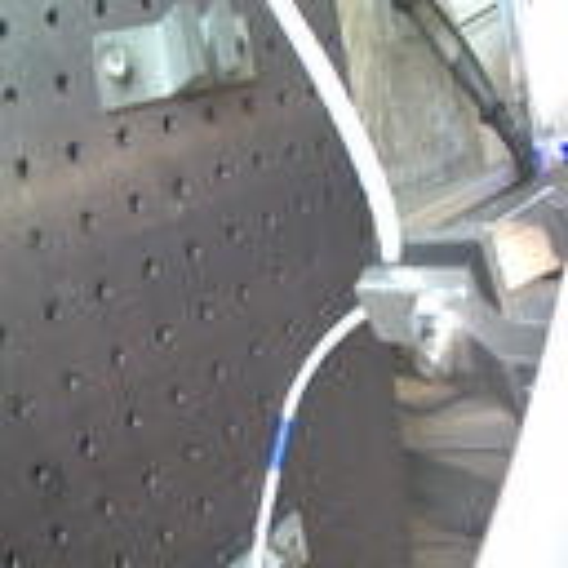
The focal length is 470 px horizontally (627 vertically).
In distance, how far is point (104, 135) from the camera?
205 millimetres

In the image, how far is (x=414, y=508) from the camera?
2.683 feet

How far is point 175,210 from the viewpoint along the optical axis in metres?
0.229

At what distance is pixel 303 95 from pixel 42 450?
0.209 meters

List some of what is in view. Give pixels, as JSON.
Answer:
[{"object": "cable", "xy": [370, 166]}]

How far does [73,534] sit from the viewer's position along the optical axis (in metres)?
0.198

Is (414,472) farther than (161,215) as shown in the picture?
Yes

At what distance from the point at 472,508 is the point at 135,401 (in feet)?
2.198

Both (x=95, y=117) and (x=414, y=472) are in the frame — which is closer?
(x=95, y=117)

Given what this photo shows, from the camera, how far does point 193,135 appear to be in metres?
0.234

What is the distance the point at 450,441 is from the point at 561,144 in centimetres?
58.9

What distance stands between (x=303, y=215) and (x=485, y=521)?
1.993ft

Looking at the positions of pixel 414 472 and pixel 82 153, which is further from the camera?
pixel 414 472

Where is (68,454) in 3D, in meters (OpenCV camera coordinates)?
(-0.098, 0.060, 0.197)

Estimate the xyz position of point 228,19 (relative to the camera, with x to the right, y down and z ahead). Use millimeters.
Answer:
(-25, -96, 212)

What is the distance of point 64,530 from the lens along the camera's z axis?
7.76 inches

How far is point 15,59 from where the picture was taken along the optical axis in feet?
0.584

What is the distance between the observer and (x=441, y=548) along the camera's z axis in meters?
0.805
